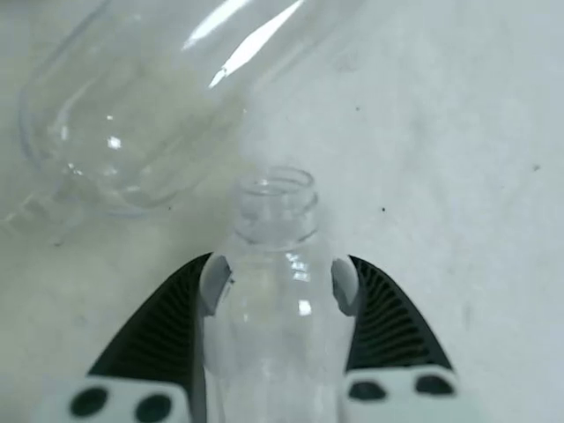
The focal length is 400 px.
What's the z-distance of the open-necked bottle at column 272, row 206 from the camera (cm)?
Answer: About 12.6 cm.
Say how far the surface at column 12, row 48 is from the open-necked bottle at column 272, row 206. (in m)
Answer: About 0.087 m.
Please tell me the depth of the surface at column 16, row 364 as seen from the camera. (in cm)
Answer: About 13.6 cm.
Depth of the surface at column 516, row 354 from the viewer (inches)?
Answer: About 5.9 in.
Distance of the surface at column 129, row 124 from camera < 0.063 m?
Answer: No.
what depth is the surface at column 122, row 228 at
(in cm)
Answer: About 12.7 cm.
